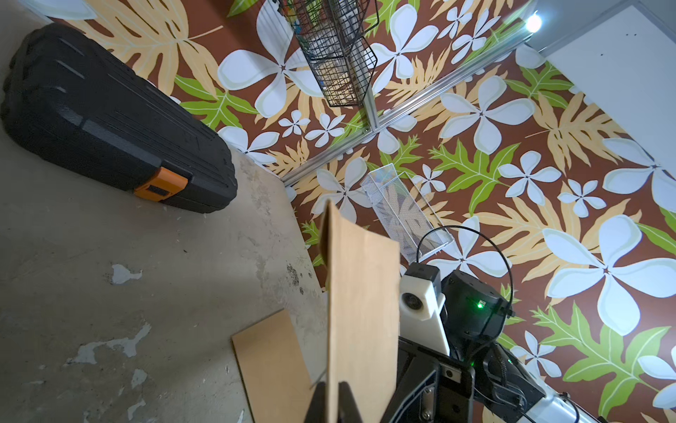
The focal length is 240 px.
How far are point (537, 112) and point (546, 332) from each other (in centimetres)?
56.6

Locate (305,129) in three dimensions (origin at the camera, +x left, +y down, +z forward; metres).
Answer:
(0.095, -0.228, 0.723)

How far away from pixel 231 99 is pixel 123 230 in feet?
1.22

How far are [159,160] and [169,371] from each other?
0.21m

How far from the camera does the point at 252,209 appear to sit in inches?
21.82

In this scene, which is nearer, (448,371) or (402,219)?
(448,371)

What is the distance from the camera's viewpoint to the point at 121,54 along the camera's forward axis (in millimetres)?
387

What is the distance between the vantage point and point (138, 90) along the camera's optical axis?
0.950 ft

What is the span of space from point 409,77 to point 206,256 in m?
0.71

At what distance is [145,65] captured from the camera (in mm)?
414

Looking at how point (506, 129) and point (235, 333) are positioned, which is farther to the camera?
point (506, 129)

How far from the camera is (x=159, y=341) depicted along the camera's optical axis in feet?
0.82

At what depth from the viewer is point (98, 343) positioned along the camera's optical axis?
0.673ft

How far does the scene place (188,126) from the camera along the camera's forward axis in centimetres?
35.1

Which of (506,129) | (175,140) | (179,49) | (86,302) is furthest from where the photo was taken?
(506,129)

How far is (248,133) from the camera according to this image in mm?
643

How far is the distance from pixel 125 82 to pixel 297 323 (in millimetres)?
467

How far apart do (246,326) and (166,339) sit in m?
0.13

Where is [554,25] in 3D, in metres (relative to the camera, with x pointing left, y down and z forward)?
(-0.680, -0.537, 0.739)

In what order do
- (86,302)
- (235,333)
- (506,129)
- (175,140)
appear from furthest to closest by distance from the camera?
(506,129), (235,333), (175,140), (86,302)

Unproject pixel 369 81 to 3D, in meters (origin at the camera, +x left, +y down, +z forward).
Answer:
(-0.087, -0.315, 0.624)

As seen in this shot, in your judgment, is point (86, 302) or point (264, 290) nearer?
point (86, 302)

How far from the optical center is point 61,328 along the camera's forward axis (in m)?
0.19
